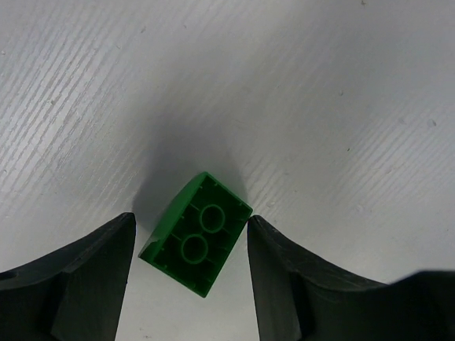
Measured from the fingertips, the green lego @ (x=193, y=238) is 1.1 centimeters away.
